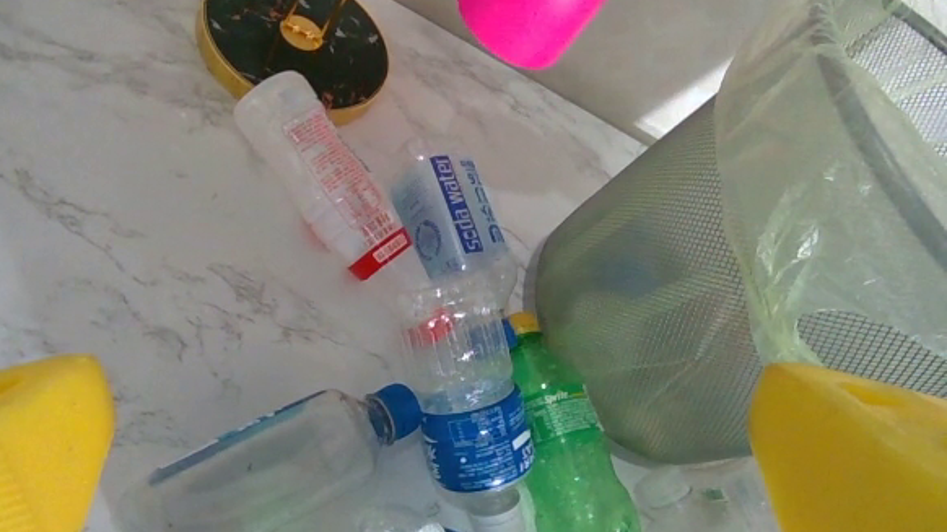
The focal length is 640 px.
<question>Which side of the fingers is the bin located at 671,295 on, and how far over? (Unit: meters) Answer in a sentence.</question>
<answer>For the fingers to line up with the bin located at 671,295, the hand should shift 0.141 m right.</answer>
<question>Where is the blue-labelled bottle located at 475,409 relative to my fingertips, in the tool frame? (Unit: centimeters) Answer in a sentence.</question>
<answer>The fingertips will meet the blue-labelled bottle located at 475,409 after a gripper-frame move of 2.5 cm right, 21.2 cm down and 18.7 cm forward.</answer>
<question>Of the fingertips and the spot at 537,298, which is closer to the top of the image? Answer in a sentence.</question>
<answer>The spot at 537,298 is nearer the top of the image than the fingertips.</answer>
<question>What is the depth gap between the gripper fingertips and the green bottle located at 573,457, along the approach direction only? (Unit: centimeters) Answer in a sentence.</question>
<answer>The forward distance from the fingertips along the gripper's axis to the green bottle located at 573,457 is 19.5 cm.</answer>
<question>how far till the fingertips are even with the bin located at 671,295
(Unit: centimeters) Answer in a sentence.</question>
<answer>Moving straight along its axis, the tool tip reaches the level of the bin located at 671,295 after 23.2 cm.</answer>
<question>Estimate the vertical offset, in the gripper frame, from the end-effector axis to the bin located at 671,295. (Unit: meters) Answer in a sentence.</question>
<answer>For the arm to point straight at the bin located at 671,295, its up/down shift in the tool frame is 0.164 m down.</answer>
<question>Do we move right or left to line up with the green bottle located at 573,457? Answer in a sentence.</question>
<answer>For alignment with the green bottle located at 573,457, the direction of travel is right.</answer>
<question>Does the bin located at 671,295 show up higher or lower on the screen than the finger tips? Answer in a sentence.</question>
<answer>In the photo, the bin located at 671,295 appears higher than the finger tips.</answer>
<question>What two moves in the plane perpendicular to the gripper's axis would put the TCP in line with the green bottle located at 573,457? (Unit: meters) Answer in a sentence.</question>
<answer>The sideways and vertical offset from the gripper's axis to the green bottle located at 573,457 is 0.088 m right and 0.263 m down.</answer>
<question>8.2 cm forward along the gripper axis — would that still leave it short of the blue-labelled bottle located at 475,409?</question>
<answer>Yes</answer>
